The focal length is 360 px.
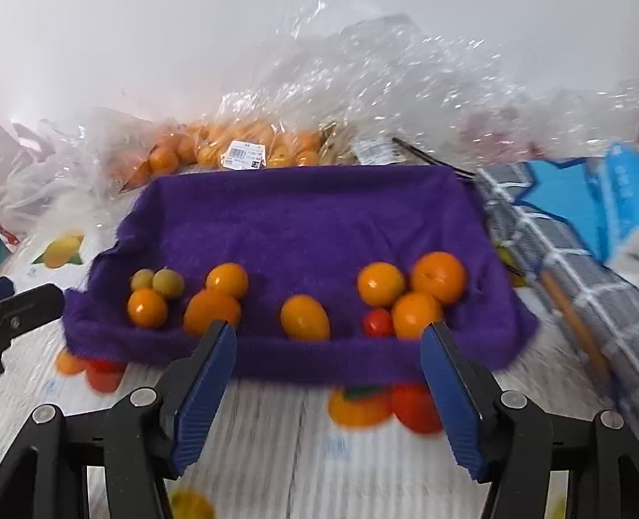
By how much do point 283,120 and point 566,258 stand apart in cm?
35.2

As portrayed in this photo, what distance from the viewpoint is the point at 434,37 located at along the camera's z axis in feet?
1.258

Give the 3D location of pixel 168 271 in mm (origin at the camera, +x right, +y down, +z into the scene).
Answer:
(-127, 11, 284)

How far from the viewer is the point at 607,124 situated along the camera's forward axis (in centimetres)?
36.5

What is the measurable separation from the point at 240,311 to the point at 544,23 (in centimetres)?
51.3

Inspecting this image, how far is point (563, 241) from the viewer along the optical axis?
24.8cm

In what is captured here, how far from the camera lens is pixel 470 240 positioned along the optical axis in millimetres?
276

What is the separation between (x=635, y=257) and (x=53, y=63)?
844 mm

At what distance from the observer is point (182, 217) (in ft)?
1.204

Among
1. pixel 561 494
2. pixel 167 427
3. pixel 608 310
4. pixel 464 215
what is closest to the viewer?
pixel 167 427

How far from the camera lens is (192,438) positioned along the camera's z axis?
76 mm

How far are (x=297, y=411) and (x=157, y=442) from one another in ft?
0.561

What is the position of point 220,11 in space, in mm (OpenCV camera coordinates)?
(-137, -329, 386)

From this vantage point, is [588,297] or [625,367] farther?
[588,297]

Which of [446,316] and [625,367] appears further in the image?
[446,316]

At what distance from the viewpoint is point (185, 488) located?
0.185 m

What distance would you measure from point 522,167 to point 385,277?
7.76 inches

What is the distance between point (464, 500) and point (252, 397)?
156 mm

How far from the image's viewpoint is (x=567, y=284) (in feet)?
0.728

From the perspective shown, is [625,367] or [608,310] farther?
[608,310]

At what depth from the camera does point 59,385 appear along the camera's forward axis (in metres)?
0.234

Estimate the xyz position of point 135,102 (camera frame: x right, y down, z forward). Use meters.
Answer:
(-0.300, -0.247, 0.484)

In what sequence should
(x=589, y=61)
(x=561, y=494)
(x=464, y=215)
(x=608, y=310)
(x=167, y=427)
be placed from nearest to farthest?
(x=167, y=427) → (x=561, y=494) → (x=608, y=310) → (x=464, y=215) → (x=589, y=61)
